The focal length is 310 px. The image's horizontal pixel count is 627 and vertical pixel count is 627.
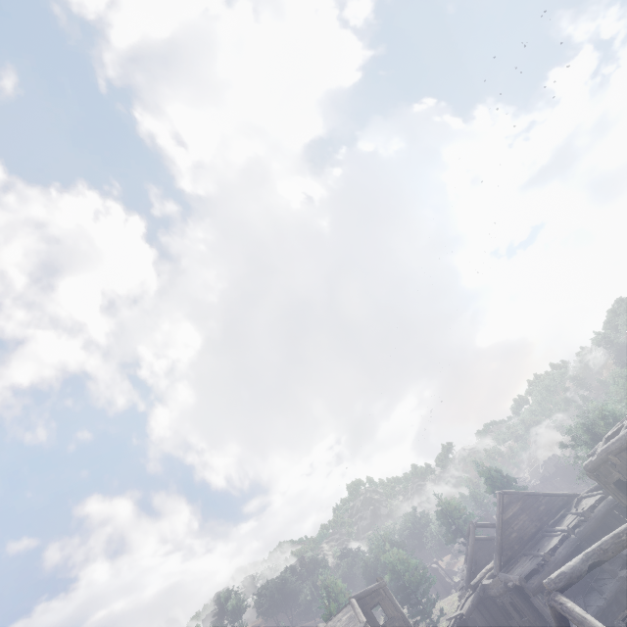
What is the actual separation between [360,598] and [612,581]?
14.4 metres

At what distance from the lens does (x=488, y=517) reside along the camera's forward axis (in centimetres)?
5231

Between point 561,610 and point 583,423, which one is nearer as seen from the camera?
point 561,610

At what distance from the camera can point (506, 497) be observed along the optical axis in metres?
23.0

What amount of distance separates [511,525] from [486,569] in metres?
6.03

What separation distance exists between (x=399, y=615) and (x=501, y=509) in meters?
9.82

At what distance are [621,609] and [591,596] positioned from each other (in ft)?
6.38

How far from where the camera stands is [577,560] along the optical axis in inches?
392

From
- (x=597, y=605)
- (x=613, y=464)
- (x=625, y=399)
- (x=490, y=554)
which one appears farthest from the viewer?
(x=625, y=399)

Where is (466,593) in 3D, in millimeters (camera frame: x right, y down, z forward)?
(12448, 22709, 25453)

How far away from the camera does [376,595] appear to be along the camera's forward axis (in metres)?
20.5

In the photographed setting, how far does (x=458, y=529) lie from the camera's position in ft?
139

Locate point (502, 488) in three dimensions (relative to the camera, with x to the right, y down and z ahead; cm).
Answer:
(2299, 2132, 3822)

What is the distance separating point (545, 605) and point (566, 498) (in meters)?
8.20

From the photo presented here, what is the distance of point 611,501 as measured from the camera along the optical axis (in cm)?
2017

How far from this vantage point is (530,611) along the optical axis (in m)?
18.3

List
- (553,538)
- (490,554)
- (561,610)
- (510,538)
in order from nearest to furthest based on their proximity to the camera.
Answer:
(561,610) → (553,538) → (510,538) → (490,554)

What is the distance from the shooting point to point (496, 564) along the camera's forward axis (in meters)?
20.4

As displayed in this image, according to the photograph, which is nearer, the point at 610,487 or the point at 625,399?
the point at 610,487

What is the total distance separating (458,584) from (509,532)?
40675 millimetres

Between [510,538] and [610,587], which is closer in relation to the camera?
[610,587]

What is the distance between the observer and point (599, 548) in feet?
32.8

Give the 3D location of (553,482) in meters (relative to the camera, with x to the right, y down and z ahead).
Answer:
(43.05, 30.37, 56.34)
